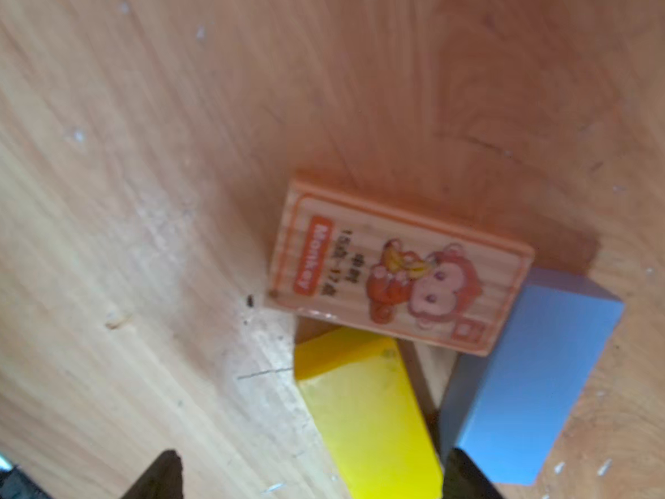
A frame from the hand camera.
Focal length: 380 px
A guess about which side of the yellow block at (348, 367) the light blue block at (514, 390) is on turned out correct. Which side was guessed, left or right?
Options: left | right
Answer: right
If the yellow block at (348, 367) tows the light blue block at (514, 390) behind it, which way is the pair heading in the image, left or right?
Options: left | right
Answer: left
